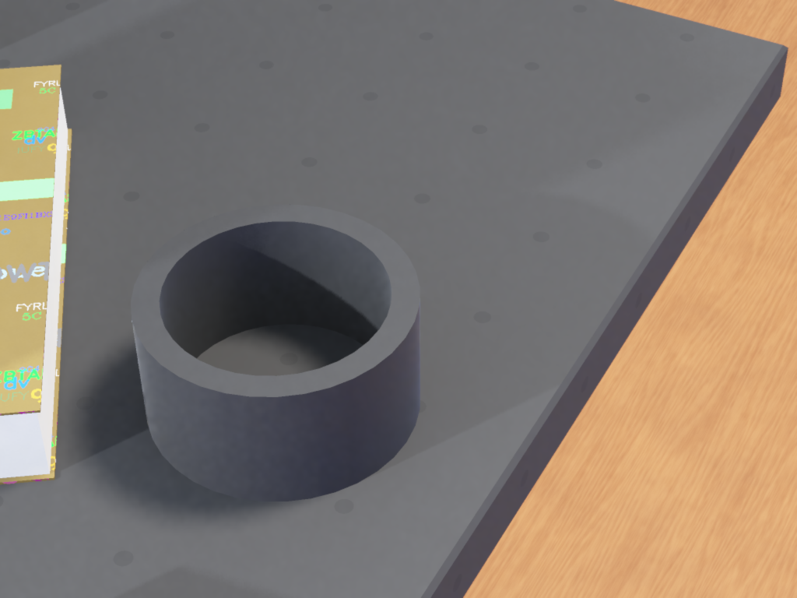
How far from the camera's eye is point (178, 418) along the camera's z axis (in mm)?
562

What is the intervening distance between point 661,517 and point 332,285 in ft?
3.320

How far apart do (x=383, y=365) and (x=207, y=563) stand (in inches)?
3.28

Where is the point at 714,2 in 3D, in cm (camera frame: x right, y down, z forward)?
(39.7, -37.2, 220.7)

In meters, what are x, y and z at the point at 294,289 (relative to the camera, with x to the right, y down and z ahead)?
(-0.037, -0.003, 0.624)

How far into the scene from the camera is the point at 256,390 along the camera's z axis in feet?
1.779

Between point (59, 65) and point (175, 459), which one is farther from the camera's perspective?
point (59, 65)

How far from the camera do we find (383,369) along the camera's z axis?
554 mm

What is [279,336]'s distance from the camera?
2.069 ft

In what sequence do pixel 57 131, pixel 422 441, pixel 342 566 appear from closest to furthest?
pixel 342 566
pixel 422 441
pixel 57 131

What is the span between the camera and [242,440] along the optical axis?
1.819 ft

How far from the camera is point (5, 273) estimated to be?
60.8 cm

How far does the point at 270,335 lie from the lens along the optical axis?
63.1 centimetres

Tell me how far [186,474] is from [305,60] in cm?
24.5

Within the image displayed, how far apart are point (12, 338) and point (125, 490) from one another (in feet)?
0.207

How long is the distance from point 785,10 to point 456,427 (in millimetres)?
1710

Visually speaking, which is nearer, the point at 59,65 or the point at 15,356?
the point at 15,356

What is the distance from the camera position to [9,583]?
548 millimetres

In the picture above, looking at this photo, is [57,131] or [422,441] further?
[57,131]

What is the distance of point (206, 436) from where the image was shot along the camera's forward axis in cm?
55.9

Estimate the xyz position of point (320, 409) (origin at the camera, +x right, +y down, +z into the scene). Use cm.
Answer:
(-2.4, 3.5, 54.8)

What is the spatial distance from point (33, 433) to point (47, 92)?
0.175 metres

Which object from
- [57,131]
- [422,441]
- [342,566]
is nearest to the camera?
[342,566]
